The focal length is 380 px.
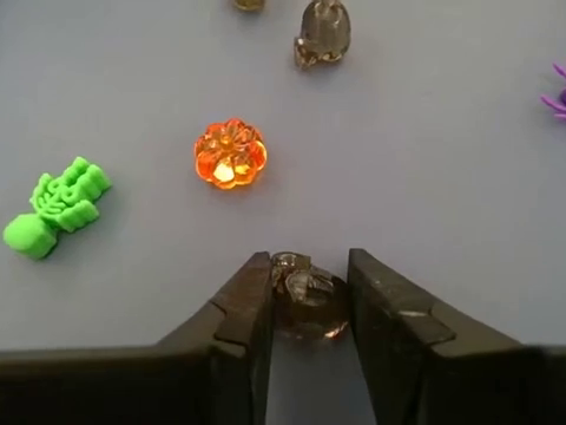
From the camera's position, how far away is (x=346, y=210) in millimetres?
121

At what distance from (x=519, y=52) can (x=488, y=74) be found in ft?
0.06

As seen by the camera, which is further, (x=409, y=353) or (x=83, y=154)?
(x=83, y=154)

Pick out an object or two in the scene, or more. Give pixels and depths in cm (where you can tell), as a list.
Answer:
- orange pumpkin (230, 154): 12.2 cm
- dark skull (322, 31): 13.7 cm
- small clear smoky trinket (307, 299)

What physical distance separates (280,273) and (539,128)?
103mm

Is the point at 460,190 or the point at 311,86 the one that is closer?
the point at 460,190

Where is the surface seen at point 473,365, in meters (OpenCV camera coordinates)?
(0.024, 0.020, 0.049)

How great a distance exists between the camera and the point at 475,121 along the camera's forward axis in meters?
0.13

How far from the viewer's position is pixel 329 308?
9.5cm

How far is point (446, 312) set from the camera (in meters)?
0.07

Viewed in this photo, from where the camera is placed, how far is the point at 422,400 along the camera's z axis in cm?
6.3

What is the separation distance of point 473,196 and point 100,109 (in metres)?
0.14

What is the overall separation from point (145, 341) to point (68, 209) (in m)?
0.05

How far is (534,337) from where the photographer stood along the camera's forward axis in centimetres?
10.2

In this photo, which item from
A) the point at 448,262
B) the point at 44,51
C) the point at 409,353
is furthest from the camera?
the point at 44,51

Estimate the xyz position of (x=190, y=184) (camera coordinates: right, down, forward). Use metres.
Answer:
(-0.031, -0.009, 0.128)

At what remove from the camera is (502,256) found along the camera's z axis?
0.366 ft

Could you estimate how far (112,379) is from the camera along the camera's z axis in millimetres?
34
